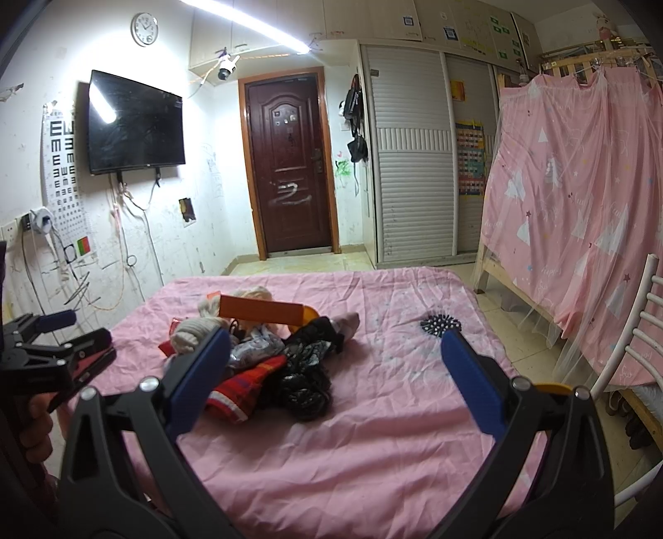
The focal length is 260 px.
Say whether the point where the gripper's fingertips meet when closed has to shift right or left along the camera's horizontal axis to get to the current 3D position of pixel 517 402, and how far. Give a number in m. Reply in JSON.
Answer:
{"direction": "right", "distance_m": 0.055}

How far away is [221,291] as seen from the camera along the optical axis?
0.427 meters

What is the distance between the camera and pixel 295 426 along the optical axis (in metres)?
0.174

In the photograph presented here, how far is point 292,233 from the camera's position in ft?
9.208

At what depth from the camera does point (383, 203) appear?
6.735 ft

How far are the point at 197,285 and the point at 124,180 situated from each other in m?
1.165

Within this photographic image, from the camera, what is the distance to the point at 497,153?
1.368m

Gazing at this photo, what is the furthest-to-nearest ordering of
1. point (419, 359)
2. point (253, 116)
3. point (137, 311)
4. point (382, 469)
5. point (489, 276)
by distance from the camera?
1. point (253, 116)
2. point (489, 276)
3. point (137, 311)
4. point (419, 359)
5. point (382, 469)

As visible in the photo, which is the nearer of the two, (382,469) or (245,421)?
(382,469)

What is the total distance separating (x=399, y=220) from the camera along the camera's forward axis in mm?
2113

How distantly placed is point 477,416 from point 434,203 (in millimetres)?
2223

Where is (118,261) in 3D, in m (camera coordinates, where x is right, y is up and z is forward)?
(-1.127, 0.003, 0.966)

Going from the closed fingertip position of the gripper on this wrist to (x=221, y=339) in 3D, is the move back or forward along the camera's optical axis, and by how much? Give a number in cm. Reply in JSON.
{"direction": "back", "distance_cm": 3.3}

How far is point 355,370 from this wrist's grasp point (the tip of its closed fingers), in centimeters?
13.3

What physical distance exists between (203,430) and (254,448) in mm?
54

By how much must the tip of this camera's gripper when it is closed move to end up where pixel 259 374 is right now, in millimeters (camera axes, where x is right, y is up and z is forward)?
(-63, -55, 57)

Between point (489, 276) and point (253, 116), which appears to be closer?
point (489, 276)

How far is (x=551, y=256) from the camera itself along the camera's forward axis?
3.238 feet

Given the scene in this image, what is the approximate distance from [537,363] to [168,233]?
2401 mm

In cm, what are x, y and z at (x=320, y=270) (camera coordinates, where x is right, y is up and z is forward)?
(-14.1, -8.1, 242.9)

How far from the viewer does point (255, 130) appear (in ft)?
7.872

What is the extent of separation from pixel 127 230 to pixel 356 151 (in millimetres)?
1732

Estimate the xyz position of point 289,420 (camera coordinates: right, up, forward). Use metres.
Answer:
(-0.038, -0.132, 0.180)

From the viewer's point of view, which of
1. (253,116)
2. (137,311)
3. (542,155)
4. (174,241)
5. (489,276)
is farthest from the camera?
(253,116)

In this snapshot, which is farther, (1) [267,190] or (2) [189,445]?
(1) [267,190]

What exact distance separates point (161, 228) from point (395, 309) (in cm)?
166.1

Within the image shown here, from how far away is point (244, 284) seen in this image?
0.445 metres
